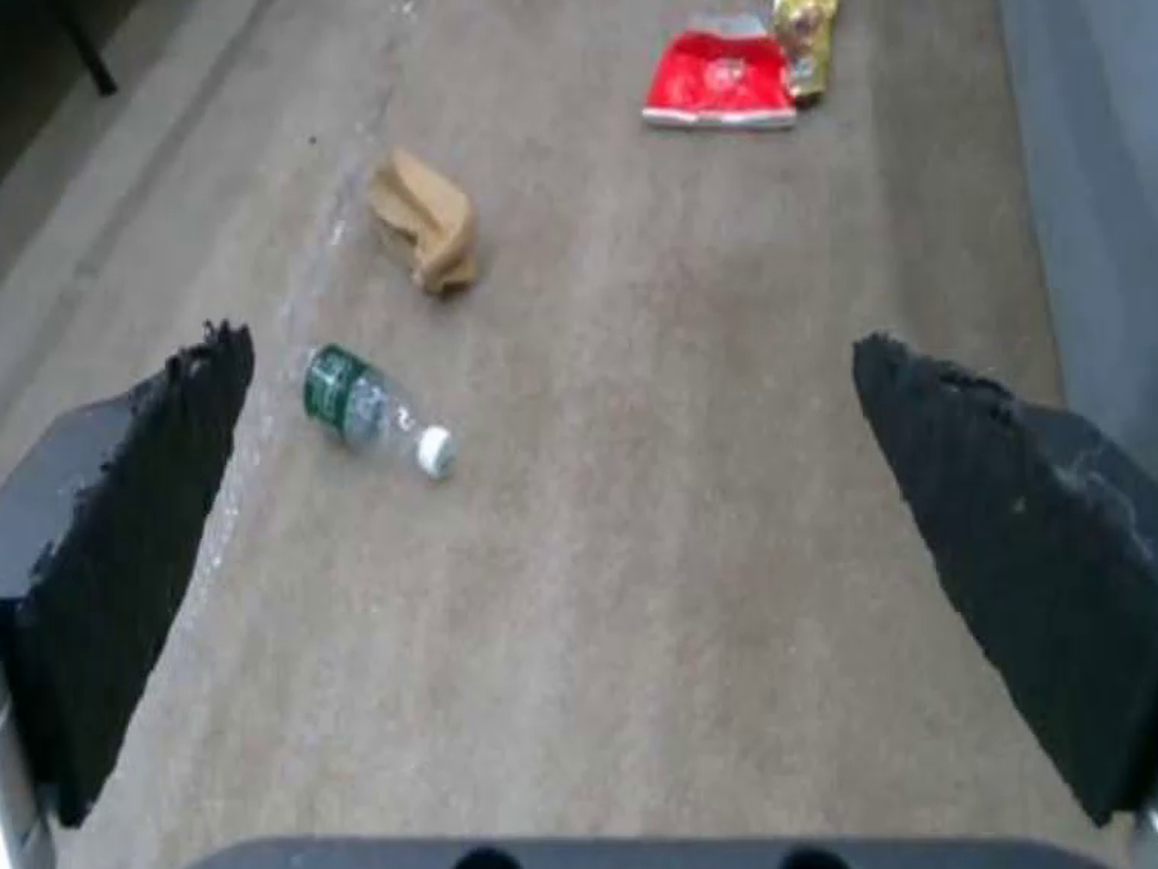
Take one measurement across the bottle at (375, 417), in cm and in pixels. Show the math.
Actual size ≈ 15.5 cm
Opposite edges: (307, 365), (447, 472)
Size in the image = √((447 − 307)² + (472 − 365)²) = 176 px
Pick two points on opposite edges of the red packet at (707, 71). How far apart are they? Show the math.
Actual size ≈ 14.3 cm
Opposite edges: (657, 71), (787, 71)
Size in the image = 787 − 657 = 130 px
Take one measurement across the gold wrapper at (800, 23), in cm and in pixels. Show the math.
Actual size ≈ 6.8 cm
Opposite edges: (773, 18), (832, 30)
Size in the image = √((832 − 773)² + (30 − 18)²) = 60 px
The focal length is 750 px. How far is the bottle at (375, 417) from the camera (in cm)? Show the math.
Depth = focal length × actual size ÷ size in the image = 750 × 15.5 ÷ 176 = 66.1 cm
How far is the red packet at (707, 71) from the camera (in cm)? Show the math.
Depth = focal length × actual size ÷ size in the image = 750 × 14.3 ÷ 130 = 82.5 cm
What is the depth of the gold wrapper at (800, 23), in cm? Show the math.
Depth = focal length × actual size ÷ size in the image = 750 × 6.8 ÷ 60 = 85.0 cm
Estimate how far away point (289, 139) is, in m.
1.043
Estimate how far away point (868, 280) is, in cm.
68.8
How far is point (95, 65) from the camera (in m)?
1.235
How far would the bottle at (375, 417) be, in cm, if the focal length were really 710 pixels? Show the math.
Depth = focal length × actual size ÷ size in the image = 710 × 15.5 ÷ 176 = 62.5 cm
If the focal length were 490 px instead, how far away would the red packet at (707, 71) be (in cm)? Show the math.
Depth = focal length × actual size ÷ size in the image = 490 × 14.3 ÷ 130 = 53.9 cm
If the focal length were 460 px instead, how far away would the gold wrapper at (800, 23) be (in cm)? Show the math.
Depth = focal length × actual size ÷ size in the image = 460 × 6.8 ÷ 60 = 52.1 cm
